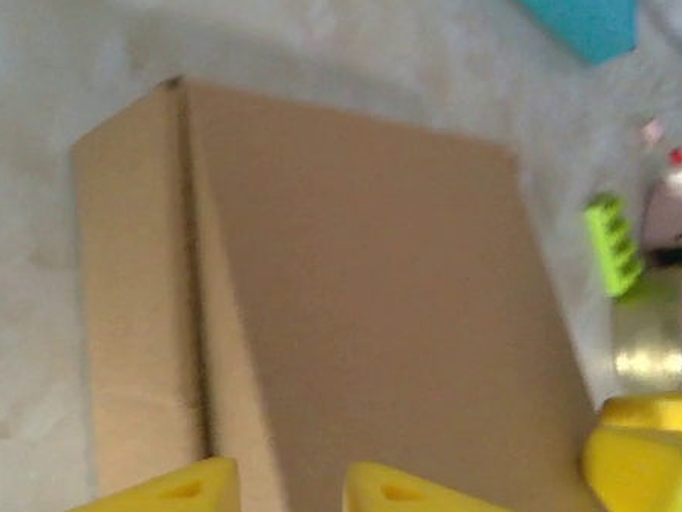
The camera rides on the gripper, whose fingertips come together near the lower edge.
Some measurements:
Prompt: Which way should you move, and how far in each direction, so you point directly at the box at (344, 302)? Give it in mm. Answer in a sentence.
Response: Lining the jaws up with the box requires a translation of 12 mm to the right and 1 mm up.

